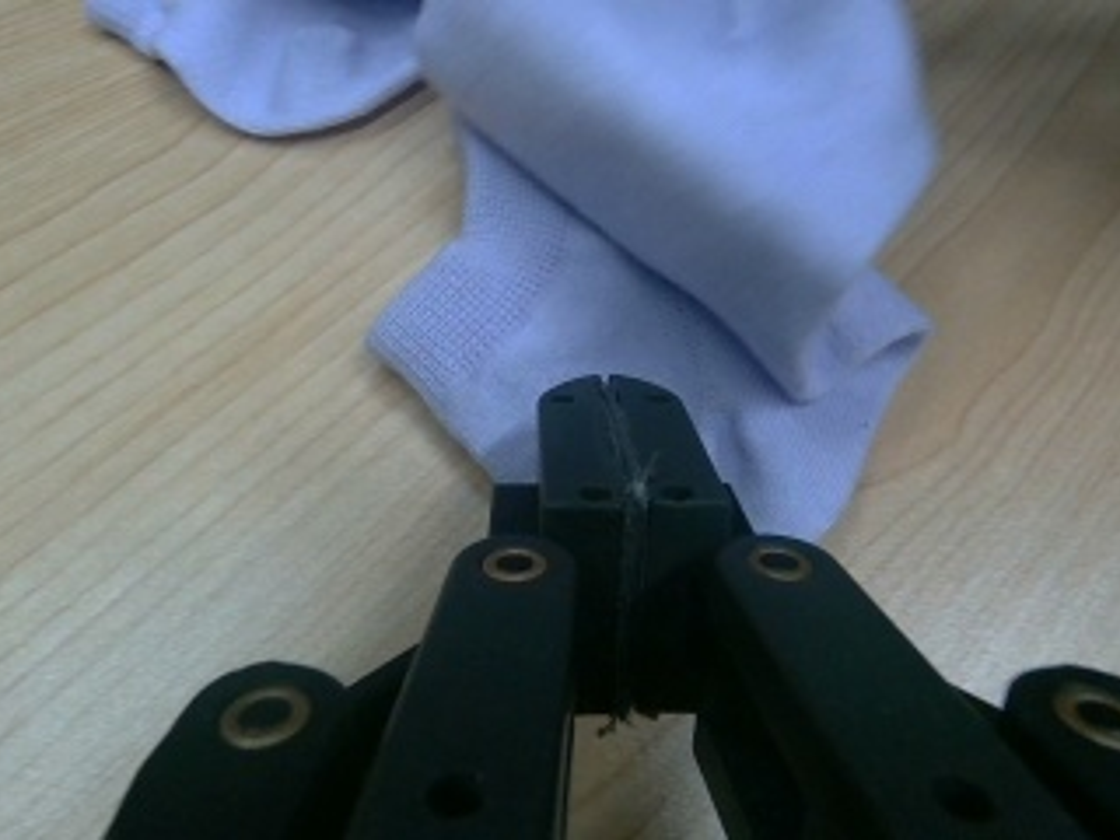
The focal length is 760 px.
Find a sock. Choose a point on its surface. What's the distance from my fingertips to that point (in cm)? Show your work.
Where the fingertips would meet: pixel (597, 470), depth ≈ 11.4 cm
Sock: pixel (533, 306), depth ≈ 11.0 cm
Forward = object depth − fingertip depth = 11.0 − 11.4 = -0.4 cm
Right of the fingertips ≈ -0.9 cm
Down from the fingertips ≈ -2.4 cm
Straight-line distance = √(forward² + right² + down²) = √((-0.4)² + (-0.9)² + (-2.4)²) = 2.6 cm
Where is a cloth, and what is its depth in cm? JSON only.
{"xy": [638, 264], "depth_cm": 11.6}
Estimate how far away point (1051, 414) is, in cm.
12.1
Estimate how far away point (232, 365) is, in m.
0.122
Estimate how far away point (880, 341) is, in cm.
11.1
